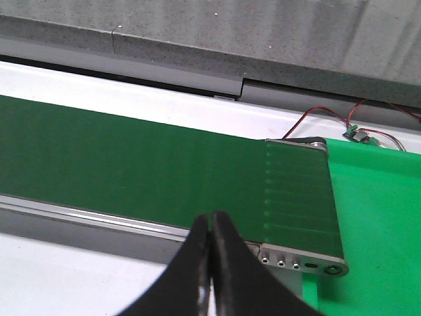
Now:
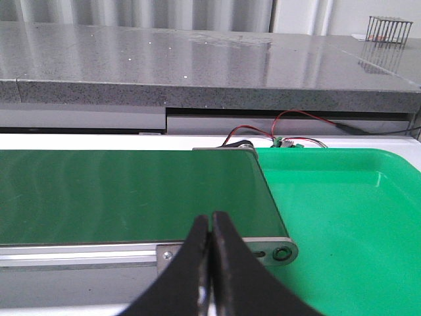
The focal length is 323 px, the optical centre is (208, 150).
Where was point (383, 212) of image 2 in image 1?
out of view
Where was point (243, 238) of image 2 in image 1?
[301, 250]
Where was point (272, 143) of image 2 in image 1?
[346, 130]
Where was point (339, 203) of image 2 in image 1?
[400, 214]
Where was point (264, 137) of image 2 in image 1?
[339, 121]
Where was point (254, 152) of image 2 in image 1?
[325, 152]
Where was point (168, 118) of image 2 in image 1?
[244, 86]
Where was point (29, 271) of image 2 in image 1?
[122, 234]
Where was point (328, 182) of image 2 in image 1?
[395, 188]
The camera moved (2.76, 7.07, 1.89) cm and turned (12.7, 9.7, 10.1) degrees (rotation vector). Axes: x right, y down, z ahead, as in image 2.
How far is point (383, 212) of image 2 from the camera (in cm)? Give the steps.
Same point in image 1: out of view, so can't triangulate
Depth by eye ~ 40.2 cm
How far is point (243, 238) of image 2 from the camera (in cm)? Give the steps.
Same point in image 1: (301, 250)
Lens distortion: small
Corrected for the turn = (301, 250) rotated by (-12.7, -9.7, -10.1) degrees = (273, 315)
Disparity in y = 315 - 238 = 77 px
Pixels from centre = 315 - 150 = 165 px
Depth = (focal length * move down - pixels from centre * move ahead) / disparity = (323 * 7.07 - 165 * 1.89) / 77 = (2283.61 - 311.85) / 77 = 1971.76 / 77 = 25.6 cm
